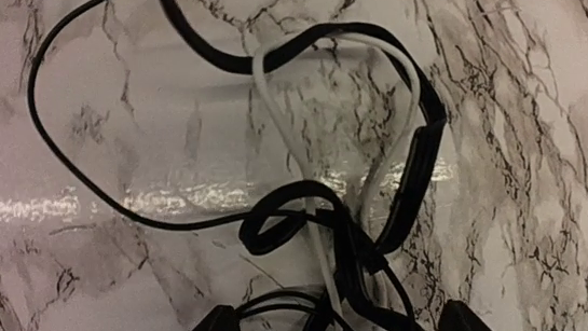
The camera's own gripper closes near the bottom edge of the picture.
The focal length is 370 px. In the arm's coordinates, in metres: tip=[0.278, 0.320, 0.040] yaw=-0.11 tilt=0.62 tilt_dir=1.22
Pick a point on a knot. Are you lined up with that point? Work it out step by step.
Knot: at (356, 301)
Where the gripper would land if lowered vertically: (326, 297)
Gap right in the picture ≈ 0.010 m
Gap up in the picture ≈ -0.001 m
Picture right, in the arm's axes = (cos(yaw), sin(yaw)) = (cos(-0.11), sin(-0.11)) = (0.994, -0.110)
Picture up, in the arm's axes = (-sin(yaw), cos(yaw)) = (0.110, 0.994)
Move = gap right × picture right + gap up × picture up = 0.010 × (0.994, -0.110) + (-0.001) × (0.110, 0.994) = (0.010, -0.002) m
Target = tip + move = (0.278, 0.320) + (0.010, -0.002) = (0.288, 0.318) m
Distance to move = √(0.010² + (-0.002)²) = 0.010 m
Lined up (within 0.02 m)? 0.010 < 0.02, so yes
